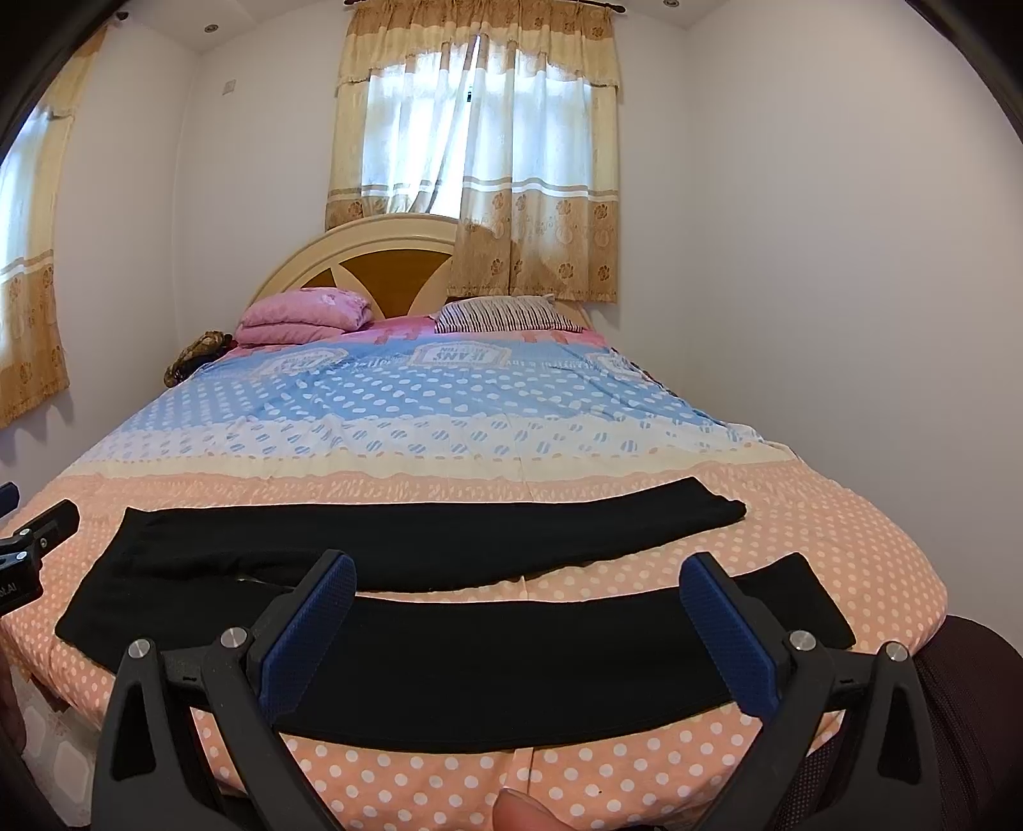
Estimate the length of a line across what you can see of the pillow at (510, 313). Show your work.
Actual span ~ 53.6 cm
Edge pixels: (436, 314), (559, 313)
Apparent span = sqrt((559 - 436)**2 + (314 - 313)**2) = 123 px
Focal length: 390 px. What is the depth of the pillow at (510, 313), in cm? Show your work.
Depth = focal length * actual span / apparent span = 390 * 53.6 / 123 = 170.0 cm
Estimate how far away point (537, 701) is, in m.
0.241
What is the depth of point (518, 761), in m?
0.206
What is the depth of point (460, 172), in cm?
159.3
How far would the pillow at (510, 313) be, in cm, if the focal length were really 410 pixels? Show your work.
Depth = focal length * actual span / apparent span = 410 * 53.6 / 123 = 178.7 cm
